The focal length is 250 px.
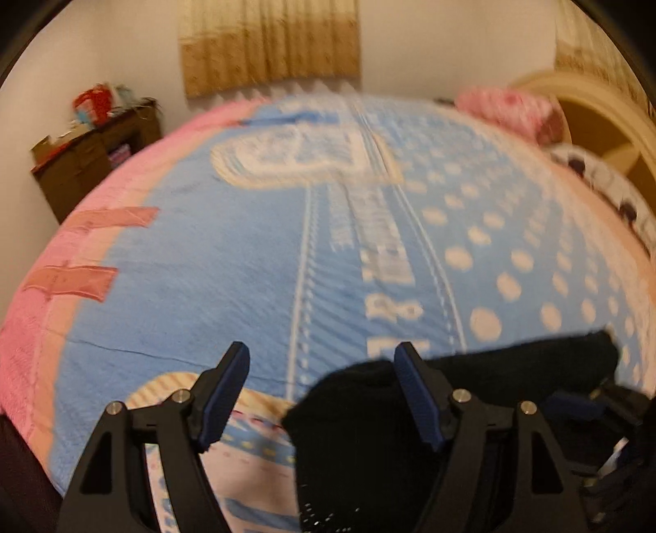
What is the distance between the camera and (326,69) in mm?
1488

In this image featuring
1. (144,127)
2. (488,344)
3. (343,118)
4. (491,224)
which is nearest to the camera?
(488,344)

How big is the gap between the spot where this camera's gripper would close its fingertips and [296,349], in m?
0.040

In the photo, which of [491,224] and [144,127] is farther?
[144,127]

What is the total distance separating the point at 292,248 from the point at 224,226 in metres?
0.089

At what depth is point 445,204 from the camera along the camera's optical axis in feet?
0.930

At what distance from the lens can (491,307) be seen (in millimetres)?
178

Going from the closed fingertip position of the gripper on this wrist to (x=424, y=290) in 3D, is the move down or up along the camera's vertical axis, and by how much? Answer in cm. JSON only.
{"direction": "up", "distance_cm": 2.7}

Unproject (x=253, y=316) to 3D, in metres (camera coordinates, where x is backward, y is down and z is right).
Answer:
(-0.183, 0.027, -0.051)

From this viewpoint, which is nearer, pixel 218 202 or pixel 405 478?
pixel 405 478

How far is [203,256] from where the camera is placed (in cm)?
22.7

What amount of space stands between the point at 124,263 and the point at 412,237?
1.045 ft

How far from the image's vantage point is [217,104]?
168.1cm

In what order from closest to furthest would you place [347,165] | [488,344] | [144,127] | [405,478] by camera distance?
1. [405,478]
2. [488,344]
3. [347,165]
4. [144,127]

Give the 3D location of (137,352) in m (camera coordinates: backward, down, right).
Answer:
(-0.160, 0.060, -0.151)

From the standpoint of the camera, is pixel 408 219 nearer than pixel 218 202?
Yes

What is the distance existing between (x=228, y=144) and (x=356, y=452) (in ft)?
1.750

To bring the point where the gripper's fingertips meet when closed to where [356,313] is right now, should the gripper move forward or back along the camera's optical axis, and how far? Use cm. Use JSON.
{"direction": "forward", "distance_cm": 5.1}

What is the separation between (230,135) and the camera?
0.488 metres

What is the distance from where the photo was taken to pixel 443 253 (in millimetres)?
222

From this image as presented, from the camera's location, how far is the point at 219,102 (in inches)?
65.57

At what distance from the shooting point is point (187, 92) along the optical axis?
1484 mm

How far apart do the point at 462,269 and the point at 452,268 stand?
0.012m

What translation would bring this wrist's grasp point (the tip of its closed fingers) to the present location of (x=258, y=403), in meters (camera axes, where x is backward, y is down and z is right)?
(-0.012, 0.044, -0.040)

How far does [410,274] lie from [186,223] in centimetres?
25.4

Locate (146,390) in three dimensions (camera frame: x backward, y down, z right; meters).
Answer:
(-0.144, 0.084, -0.133)

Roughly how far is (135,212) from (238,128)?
402mm
